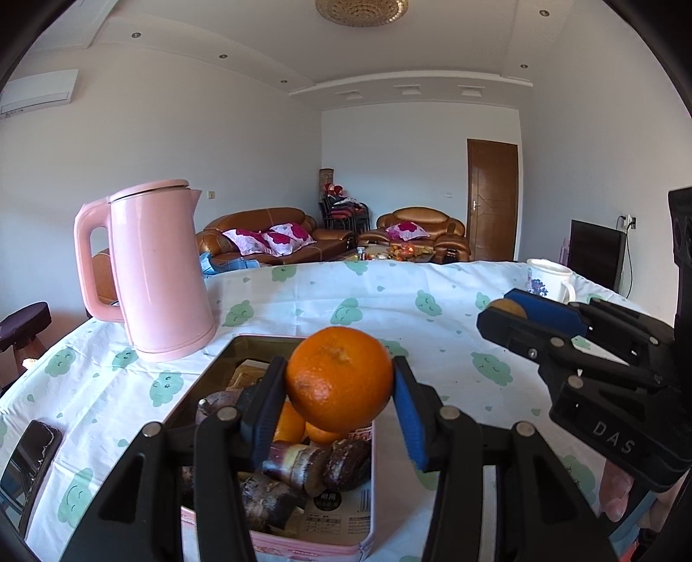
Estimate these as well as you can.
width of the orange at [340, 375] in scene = 4 centimeters
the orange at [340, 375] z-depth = 10 centimeters
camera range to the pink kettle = 28 centimeters
